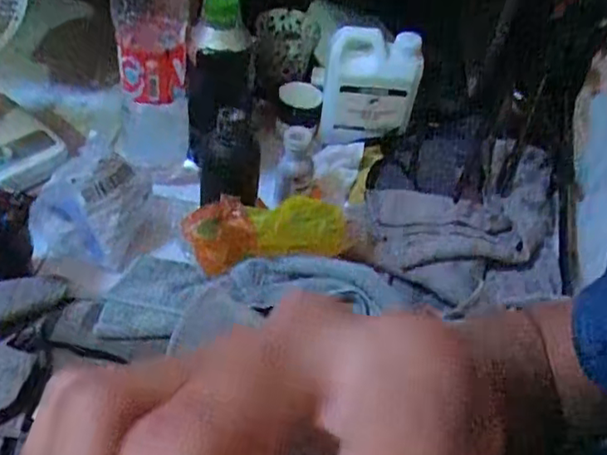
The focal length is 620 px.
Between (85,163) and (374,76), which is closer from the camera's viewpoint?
(85,163)

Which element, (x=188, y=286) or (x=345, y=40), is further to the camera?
(x=345, y=40)

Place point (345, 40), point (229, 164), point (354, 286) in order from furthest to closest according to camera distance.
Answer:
point (345, 40), point (229, 164), point (354, 286)

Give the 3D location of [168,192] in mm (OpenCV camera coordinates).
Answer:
(-173, -45, 782)

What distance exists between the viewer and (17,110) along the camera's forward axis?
2.656ft

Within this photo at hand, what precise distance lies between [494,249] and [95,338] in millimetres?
456

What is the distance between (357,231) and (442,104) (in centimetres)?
45.9

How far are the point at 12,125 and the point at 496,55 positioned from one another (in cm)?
71.3

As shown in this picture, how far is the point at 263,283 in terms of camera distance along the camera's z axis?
25.05 inches

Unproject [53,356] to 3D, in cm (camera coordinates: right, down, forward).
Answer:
(-23.9, 12.3, 57.5)

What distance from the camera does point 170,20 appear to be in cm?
68.9

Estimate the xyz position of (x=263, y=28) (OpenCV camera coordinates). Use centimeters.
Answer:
(-5.9, -29.4, 90.8)

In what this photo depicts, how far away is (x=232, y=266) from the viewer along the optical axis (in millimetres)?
649

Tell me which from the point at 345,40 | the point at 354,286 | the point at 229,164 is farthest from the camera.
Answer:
the point at 345,40

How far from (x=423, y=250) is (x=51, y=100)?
0.56m

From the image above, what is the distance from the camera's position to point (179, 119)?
29.80 inches

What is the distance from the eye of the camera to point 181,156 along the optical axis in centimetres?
80.8

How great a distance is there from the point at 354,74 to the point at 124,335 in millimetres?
438

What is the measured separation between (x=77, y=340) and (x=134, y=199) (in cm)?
19.2

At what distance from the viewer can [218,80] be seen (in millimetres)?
751

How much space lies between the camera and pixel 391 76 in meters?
0.81

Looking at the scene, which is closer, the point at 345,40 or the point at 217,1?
the point at 217,1

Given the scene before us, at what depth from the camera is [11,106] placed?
804 mm
